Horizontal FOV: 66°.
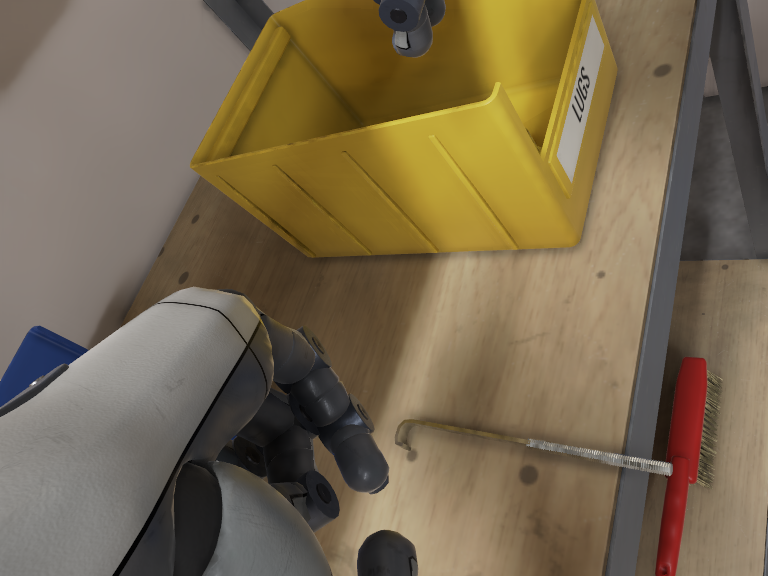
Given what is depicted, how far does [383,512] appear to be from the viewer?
331 millimetres

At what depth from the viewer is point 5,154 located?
1.763ft

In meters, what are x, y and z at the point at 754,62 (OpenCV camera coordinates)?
(0.355, -0.216, 0.568)

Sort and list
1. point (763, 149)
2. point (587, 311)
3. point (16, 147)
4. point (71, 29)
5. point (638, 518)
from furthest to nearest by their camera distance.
1. point (763, 149)
2. point (71, 29)
3. point (16, 147)
4. point (587, 311)
5. point (638, 518)

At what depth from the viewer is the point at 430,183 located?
329mm

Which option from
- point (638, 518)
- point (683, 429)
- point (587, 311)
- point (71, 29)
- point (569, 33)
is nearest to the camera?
point (638, 518)

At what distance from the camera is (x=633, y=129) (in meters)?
0.367

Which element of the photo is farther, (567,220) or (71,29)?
(71,29)

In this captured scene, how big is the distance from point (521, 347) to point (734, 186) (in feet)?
2.966

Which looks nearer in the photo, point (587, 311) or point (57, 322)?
point (587, 311)

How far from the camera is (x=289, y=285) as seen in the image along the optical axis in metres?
0.485

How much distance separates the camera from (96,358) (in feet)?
0.341

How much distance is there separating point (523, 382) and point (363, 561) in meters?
0.189

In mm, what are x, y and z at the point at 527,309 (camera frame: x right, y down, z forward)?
(84, 13, 345)

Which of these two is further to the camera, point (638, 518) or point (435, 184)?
point (435, 184)

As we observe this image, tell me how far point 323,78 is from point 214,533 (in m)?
0.462

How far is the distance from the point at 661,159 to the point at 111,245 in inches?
20.46

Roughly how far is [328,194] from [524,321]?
5.70 inches

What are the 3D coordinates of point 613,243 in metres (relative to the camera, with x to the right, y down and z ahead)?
(0.130, -0.025, 0.334)

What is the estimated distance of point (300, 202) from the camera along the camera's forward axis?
1.308 feet

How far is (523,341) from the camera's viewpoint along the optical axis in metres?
0.336

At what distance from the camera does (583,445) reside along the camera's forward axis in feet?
0.945

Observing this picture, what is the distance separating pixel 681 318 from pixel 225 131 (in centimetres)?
72.6
